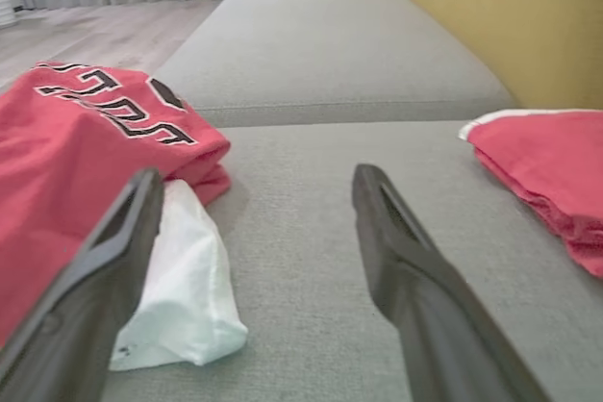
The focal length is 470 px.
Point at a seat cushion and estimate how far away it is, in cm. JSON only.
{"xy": [313, 51], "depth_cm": 75.0}
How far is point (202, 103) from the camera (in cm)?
66.2
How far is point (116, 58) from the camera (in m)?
2.238
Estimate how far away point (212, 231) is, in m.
0.271
